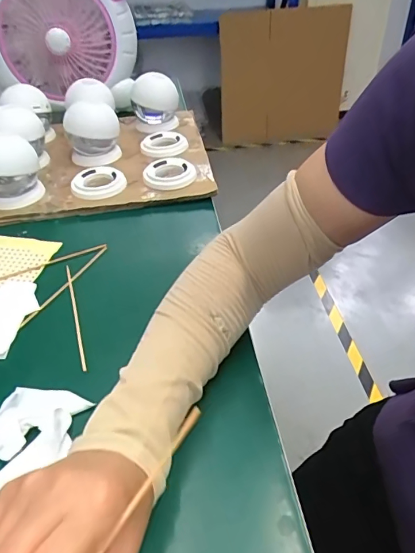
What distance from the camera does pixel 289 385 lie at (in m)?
1.462

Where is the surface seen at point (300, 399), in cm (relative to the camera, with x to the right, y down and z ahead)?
(30.8, 40.7, 146.0)

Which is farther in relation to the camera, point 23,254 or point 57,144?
point 57,144

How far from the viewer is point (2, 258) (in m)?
0.503

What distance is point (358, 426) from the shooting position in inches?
20.76

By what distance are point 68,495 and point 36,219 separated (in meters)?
0.436

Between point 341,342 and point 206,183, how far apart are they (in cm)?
107.8

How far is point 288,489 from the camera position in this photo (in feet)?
0.980

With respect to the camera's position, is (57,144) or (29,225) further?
(57,144)

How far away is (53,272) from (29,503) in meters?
0.314

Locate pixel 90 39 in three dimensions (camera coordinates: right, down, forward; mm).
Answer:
(-205, -415, 772)

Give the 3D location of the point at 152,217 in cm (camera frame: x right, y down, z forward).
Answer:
(-7.2, -7.7, 57.2)

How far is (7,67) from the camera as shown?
772mm

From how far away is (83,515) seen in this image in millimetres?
190

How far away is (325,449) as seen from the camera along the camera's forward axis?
0.531 metres

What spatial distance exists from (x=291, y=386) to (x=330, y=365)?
15.3 cm

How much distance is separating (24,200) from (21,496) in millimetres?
450

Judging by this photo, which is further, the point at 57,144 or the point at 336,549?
the point at 57,144

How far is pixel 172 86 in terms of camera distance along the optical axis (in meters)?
0.786

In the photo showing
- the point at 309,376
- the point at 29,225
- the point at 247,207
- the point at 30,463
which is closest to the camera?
the point at 30,463

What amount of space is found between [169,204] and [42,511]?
17.26 inches

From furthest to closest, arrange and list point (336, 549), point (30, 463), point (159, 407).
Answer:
point (336, 549) → point (30, 463) → point (159, 407)

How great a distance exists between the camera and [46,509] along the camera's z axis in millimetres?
191
